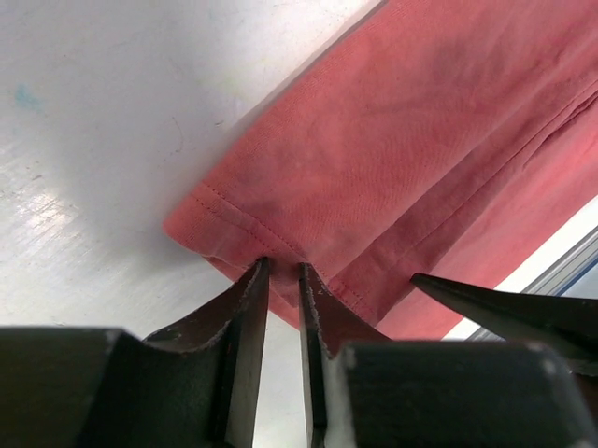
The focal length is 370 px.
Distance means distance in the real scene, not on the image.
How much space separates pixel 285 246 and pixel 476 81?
10.9 centimetres

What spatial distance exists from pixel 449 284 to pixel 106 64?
0.154 m

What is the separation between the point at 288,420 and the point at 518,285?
243 millimetres

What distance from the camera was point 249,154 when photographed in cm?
12.9

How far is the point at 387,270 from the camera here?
188mm

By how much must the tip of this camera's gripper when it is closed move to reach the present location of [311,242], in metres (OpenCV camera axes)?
(0.012, -0.011, 0.007)

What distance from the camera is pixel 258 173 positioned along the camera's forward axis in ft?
0.435

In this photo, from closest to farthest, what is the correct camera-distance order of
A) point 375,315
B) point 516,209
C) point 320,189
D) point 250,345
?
point 250,345 → point 320,189 → point 375,315 → point 516,209

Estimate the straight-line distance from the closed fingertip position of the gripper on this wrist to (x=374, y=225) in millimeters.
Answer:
48

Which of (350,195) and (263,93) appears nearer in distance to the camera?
(263,93)

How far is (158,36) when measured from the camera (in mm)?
101

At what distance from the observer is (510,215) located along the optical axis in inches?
9.05

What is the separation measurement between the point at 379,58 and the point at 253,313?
100mm

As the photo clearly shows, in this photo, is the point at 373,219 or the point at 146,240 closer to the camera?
the point at 146,240

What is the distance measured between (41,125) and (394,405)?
11.2 cm

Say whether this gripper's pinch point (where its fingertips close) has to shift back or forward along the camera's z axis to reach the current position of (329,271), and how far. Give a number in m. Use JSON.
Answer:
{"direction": "forward", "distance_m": 0.023}

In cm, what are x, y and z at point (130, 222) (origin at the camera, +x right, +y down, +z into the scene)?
(-5.8, -0.1, 12.6)

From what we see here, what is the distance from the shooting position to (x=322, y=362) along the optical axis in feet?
0.139

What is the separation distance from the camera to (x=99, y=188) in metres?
0.115

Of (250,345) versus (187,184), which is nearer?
(250,345)

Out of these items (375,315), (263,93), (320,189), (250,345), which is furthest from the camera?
(375,315)

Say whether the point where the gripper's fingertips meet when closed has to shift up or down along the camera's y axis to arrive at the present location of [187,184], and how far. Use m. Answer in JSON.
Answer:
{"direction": "up", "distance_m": 0.033}

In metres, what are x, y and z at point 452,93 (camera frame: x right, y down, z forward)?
(0.067, -0.057, 0.156)

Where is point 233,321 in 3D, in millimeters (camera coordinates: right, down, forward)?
(-15, 22, 85)

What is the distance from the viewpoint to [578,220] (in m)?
0.328

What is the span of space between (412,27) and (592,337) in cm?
12.0

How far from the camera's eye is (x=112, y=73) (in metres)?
0.101
